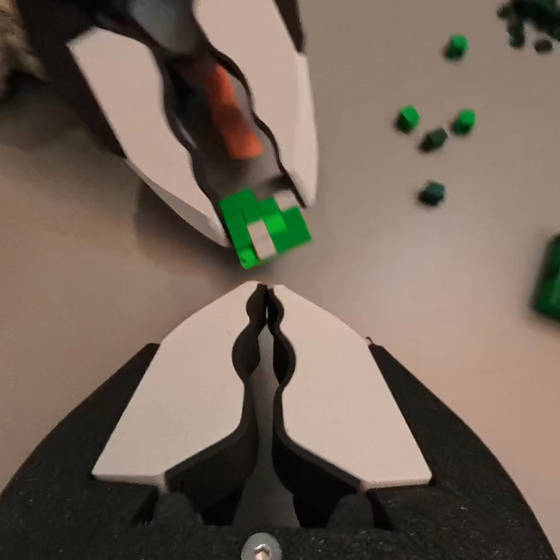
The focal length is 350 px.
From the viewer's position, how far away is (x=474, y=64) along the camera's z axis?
0.240 m

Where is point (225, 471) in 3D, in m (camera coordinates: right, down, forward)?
(-0.011, 0.038, 0.065)

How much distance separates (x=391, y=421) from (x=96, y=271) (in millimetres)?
160

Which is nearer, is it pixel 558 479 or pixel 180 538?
pixel 180 538

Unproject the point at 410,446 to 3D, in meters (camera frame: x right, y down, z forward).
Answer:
(0.025, 0.033, 0.067)

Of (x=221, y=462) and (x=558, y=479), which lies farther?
(x=558, y=479)

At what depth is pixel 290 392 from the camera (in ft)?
0.257

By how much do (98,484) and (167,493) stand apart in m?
0.012

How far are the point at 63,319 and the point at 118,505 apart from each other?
0.137 m

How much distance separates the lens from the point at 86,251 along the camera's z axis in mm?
180

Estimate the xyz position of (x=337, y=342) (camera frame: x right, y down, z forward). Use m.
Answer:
(0.015, 0.018, 0.096)

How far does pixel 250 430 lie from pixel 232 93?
7.78 inches

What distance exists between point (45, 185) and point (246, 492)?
0.191 m

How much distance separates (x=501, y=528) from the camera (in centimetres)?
5.4

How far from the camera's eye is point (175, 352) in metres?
0.089

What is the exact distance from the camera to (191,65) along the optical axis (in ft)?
0.614

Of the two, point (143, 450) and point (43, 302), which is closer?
point (143, 450)

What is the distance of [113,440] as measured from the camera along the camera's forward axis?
65 millimetres

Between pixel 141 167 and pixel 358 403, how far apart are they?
0.127 m

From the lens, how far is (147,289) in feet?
0.568

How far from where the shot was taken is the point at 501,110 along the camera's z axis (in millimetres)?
226
